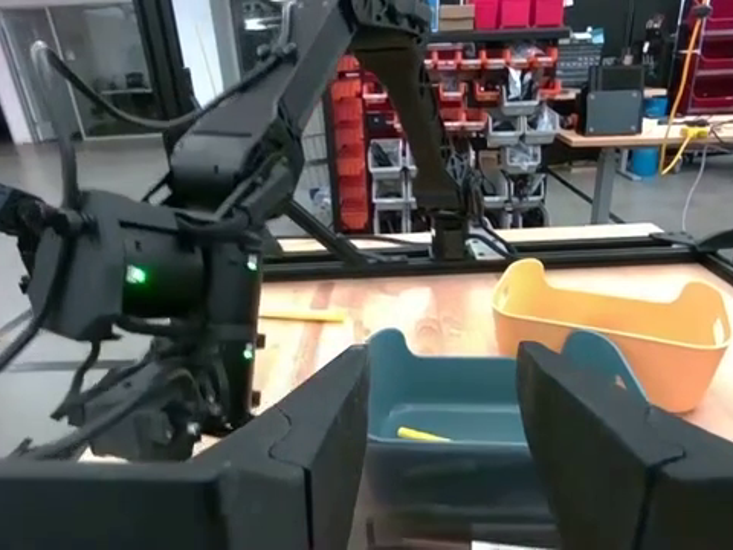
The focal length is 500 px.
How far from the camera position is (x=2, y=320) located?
2.486 m

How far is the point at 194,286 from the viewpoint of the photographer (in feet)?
0.932

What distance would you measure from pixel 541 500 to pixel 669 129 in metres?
2.362

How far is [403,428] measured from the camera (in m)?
0.419

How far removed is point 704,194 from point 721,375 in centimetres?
380.1

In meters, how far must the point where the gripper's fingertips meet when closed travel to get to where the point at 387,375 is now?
0.325

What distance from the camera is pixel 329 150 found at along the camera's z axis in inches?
104.02

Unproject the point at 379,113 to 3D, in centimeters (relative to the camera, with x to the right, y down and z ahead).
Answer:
(6.7, -79.2, 242.6)

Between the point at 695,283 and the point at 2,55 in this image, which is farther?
the point at 2,55

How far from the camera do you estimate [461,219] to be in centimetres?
69.8

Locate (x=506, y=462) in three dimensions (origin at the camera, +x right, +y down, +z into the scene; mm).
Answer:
(85, 114, 294)

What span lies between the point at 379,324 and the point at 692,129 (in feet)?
7.156

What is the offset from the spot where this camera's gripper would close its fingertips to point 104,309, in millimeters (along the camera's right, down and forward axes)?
(-143, -2, 136)

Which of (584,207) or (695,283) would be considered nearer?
(695,283)

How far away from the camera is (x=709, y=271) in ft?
2.191

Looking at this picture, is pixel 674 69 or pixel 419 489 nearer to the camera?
pixel 419 489

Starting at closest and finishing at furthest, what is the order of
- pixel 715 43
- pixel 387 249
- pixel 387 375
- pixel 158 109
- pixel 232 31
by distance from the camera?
pixel 387 375, pixel 158 109, pixel 387 249, pixel 715 43, pixel 232 31

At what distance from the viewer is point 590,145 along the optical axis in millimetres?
2099

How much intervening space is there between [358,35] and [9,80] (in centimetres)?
611.8

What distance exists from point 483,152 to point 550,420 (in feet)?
7.627

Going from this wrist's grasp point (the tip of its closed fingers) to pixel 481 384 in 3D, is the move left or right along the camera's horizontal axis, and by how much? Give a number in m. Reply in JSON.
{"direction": "right", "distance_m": 0.087}

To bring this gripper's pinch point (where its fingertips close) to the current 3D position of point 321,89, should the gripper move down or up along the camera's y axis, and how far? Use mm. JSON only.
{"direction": "up", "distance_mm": 159}

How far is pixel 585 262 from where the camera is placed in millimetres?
704

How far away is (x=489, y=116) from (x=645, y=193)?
7.103 feet

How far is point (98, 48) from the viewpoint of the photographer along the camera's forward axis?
5.019 meters

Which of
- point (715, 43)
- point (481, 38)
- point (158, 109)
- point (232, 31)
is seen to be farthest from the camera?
point (232, 31)

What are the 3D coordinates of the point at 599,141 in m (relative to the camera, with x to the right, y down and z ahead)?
(1.015, -0.581, 2.089)
